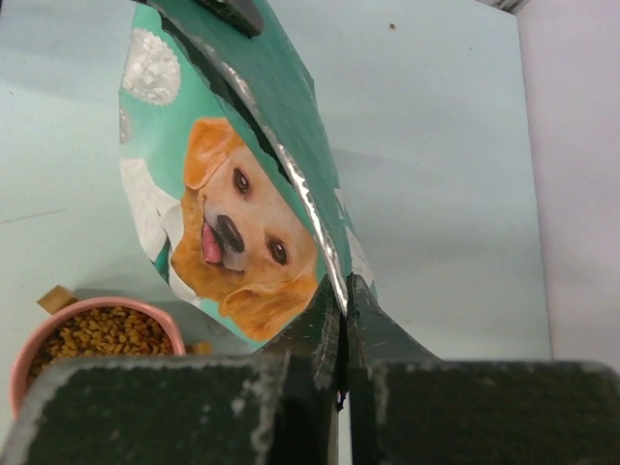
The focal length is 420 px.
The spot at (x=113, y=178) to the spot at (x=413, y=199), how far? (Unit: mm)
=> 359 millimetres
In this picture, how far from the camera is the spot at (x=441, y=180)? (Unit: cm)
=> 58.1 centimetres
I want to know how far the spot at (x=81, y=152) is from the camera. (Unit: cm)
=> 43.5 centimetres
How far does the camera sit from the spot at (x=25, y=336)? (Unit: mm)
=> 391 millimetres
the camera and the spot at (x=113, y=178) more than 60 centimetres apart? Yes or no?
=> No
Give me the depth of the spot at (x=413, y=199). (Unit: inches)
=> 22.0 inches
